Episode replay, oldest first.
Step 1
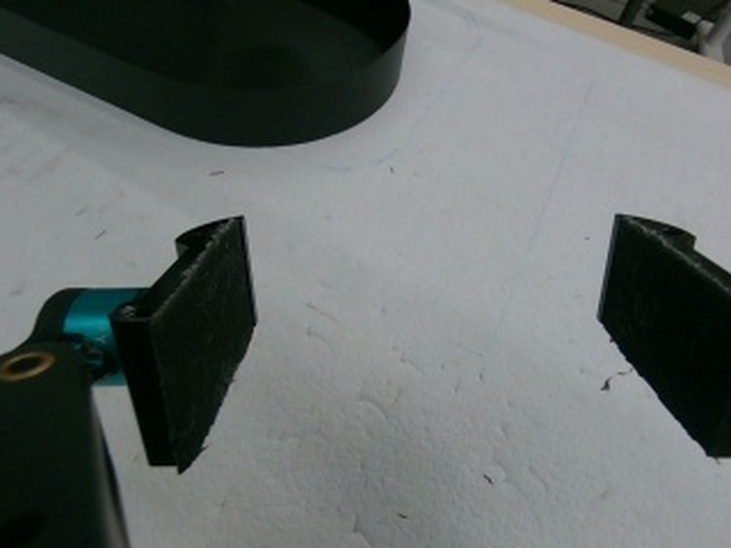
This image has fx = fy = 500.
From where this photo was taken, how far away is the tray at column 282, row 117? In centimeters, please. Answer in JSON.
{"answer_cm": 21.4}

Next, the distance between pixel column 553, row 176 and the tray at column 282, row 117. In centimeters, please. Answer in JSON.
{"answer_cm": 12.8}

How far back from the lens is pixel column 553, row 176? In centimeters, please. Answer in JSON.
{"answer_cm": 23.2}

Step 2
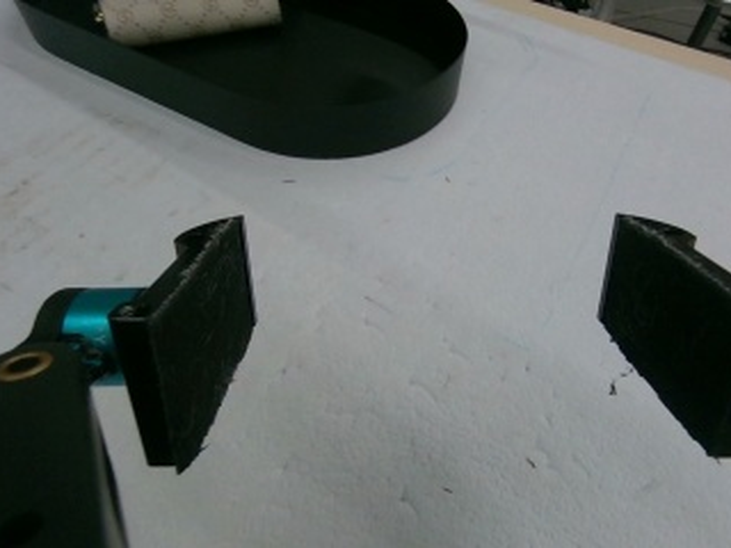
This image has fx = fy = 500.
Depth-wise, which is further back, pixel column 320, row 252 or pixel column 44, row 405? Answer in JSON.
{"answer": "pixel column 320, row 252"}

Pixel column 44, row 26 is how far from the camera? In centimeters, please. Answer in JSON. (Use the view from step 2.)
{"answer_cm": 28.6}

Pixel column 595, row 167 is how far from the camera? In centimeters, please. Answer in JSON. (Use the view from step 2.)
{"answer_cm": 24.6}

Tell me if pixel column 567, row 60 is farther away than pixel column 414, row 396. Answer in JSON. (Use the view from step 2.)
{"answer": true}

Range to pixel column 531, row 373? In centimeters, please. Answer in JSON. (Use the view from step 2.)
{"answer_cm": 17.6}

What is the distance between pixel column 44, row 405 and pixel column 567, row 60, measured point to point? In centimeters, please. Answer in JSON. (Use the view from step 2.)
{"answer_cm": 33.8}

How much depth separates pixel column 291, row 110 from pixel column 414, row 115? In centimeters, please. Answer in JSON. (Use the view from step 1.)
{"answer_cm": 3.7}

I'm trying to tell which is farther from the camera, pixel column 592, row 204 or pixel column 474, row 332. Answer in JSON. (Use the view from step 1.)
{"answer": "pixel column 592, row 204"}

